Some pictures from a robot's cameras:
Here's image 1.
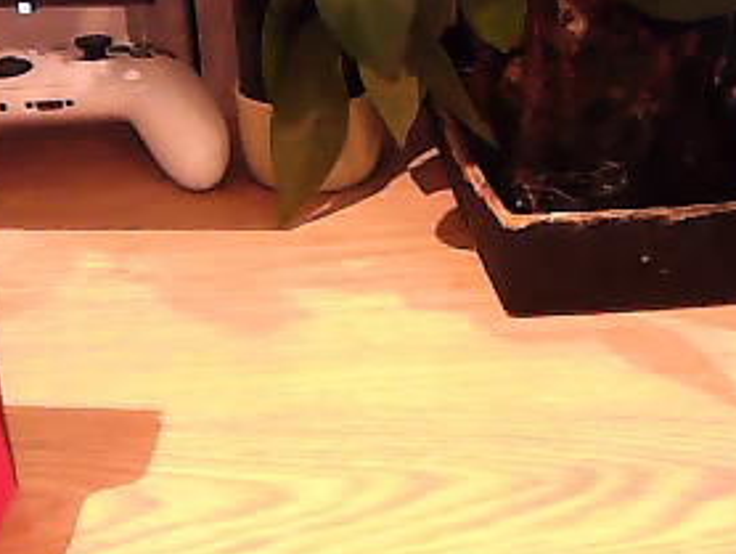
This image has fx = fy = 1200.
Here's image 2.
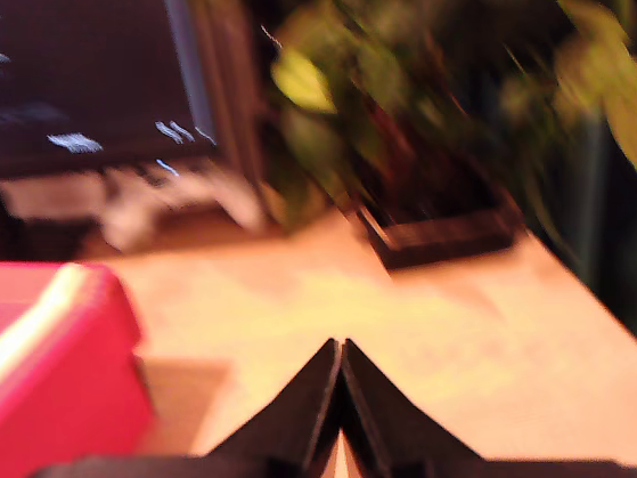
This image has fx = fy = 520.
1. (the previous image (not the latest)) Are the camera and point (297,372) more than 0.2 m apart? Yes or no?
yes
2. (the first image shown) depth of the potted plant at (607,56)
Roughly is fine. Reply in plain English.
Looks like 0.48 m.
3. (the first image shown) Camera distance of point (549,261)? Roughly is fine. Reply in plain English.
0.44 m from the camera.
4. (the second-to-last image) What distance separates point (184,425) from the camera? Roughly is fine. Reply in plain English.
Its depth is about 0.40 m.
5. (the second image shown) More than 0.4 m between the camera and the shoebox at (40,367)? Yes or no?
no
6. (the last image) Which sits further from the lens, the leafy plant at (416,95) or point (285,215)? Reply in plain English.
Looks like point (285,215).
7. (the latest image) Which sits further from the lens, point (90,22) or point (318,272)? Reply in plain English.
point (318,272)
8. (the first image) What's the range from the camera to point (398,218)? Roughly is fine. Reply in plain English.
That's 0.53 m.
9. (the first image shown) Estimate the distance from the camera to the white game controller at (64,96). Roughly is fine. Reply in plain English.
That's 0.56 m.
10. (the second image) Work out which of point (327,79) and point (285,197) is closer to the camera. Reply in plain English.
It's point (327,79).
